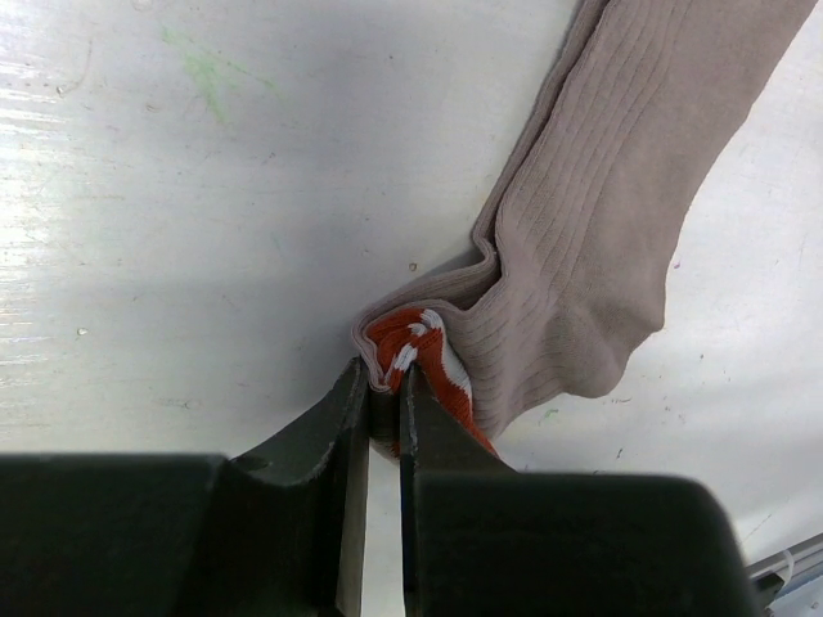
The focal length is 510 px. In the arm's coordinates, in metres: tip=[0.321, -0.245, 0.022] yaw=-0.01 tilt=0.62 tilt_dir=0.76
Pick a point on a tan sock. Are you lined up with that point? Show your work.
Tan sock: pixel (656, 80)
Going straight down, the gripper lands at: (372, 350)
Gap right in the image ≈ 0.093 m
Gap up in the image ≈ 0.078 m
Image right, in the arm's axes = (cos(yaw), sin(yaw)) = (cos(-0.01), sin(-0.01)) = (1.000, -0.010)
Image up, in the arm's axes = (-sin(yaw), cos(yaw)) = (0.010, 1.000)
Move = gap right × image right + gap up × image up = 0.093 × (1.000, -0.010) + 0.078 × (0.010, 1.000) = (0.094, 0.077) m
New position = tip + move = (0.321, -0.245) + (0.094, 0.077) = (0.415, -0.168) m
Distance to move = √(0.094² + 0.077²) = 0.122 m
Lined up (within 0.02 m)? 0.122 ≥ 0.02, so no
